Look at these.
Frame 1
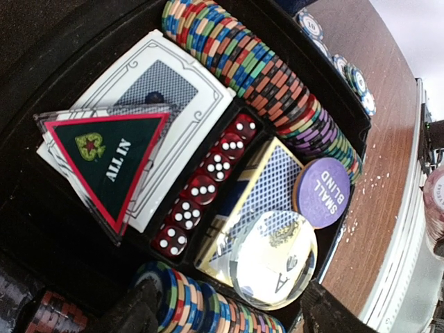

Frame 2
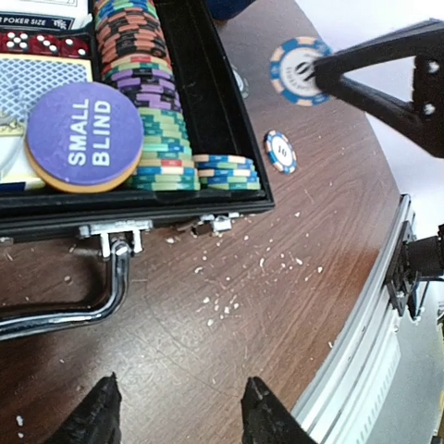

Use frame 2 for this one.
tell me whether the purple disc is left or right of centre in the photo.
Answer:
Left
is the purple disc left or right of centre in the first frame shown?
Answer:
Right
